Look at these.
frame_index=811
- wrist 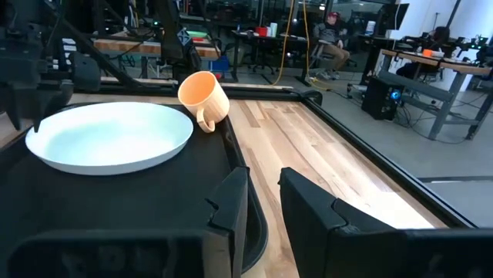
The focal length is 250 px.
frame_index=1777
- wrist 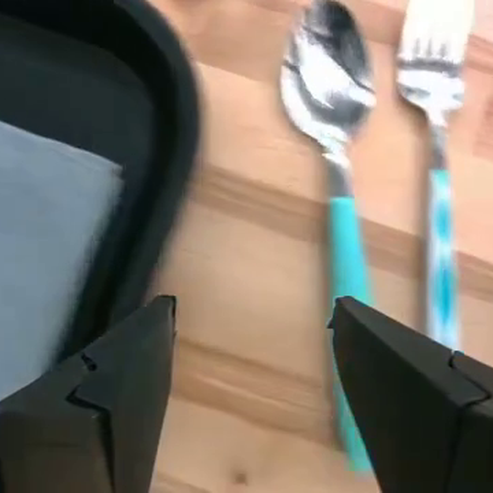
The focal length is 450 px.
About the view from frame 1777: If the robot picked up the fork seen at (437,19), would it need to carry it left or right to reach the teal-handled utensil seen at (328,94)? left
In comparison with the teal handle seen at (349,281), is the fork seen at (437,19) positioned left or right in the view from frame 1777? right
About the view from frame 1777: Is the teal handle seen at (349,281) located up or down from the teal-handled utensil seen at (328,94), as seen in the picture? down
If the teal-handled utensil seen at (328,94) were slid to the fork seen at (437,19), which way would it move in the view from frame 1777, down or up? up
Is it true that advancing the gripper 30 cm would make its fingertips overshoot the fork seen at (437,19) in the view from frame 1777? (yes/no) yes
